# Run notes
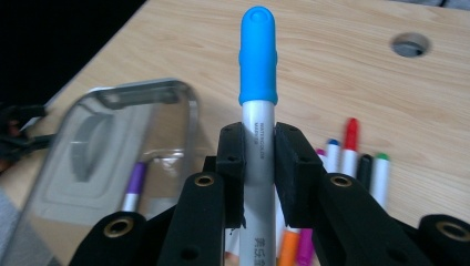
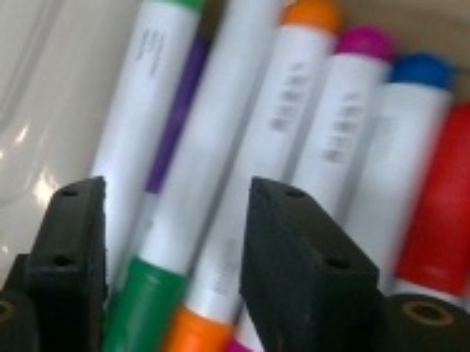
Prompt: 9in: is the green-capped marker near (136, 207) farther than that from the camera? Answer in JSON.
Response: {"estimate": false}

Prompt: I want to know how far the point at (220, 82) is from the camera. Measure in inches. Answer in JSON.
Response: {"estimate_in": 6}

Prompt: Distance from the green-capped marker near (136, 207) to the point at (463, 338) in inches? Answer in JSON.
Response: {"estimate_in": 4}

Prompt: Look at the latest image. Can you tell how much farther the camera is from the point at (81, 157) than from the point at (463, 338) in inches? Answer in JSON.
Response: {"estimate_in": 4}

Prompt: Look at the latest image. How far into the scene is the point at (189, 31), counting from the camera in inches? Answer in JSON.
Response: {"estimate_in": 6}

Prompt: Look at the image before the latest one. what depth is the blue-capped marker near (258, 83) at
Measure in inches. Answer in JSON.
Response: {"estimate_in": 4}

